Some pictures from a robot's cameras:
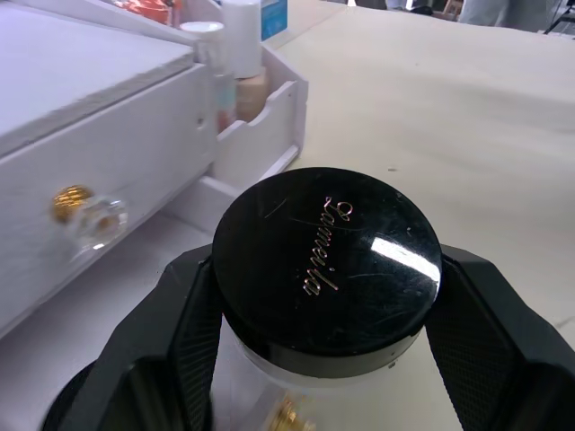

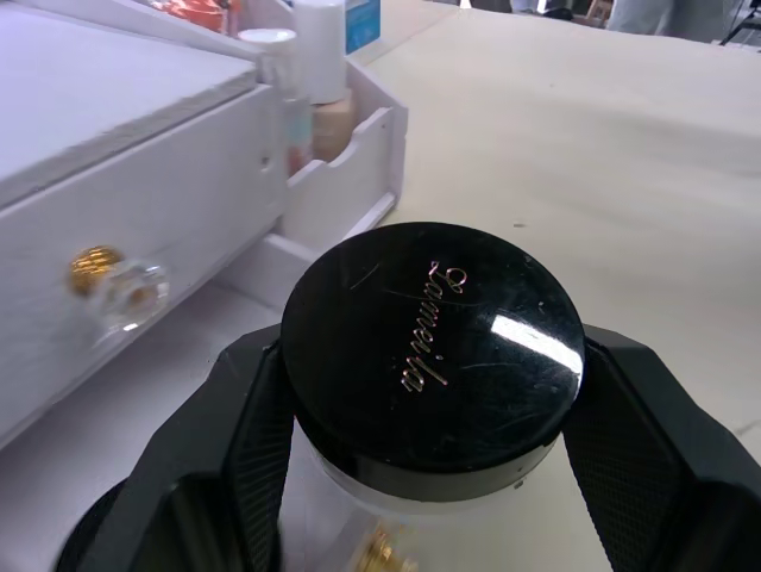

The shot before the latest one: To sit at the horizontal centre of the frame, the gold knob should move right.
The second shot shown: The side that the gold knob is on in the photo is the left.
